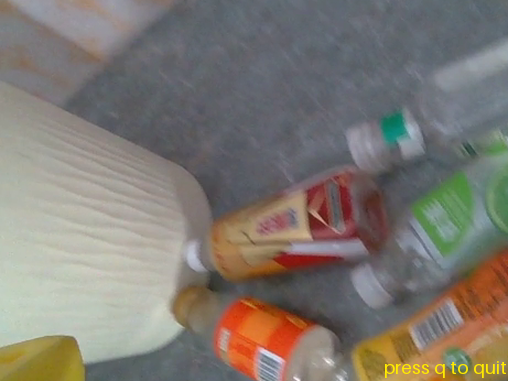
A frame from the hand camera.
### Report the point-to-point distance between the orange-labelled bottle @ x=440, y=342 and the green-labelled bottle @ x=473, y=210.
approximately 8.2 centimetres

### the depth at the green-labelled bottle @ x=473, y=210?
approximately 25.2 centimetres

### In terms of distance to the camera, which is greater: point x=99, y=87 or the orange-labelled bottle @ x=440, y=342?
point x=99, y=87

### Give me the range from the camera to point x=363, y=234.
approximately 29.3 centimetres

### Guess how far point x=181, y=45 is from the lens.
approximately 56.8 centimetres

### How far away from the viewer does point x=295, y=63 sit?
approximately 44.2 centimetres

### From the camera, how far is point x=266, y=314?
approximately 33.8 centimetres

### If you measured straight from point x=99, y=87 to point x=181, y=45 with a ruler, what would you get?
approximately 16.8 centimetres

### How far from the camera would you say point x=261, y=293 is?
approximately 40.1 centimetres

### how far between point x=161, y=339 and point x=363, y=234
approximately 25.2 centimetres

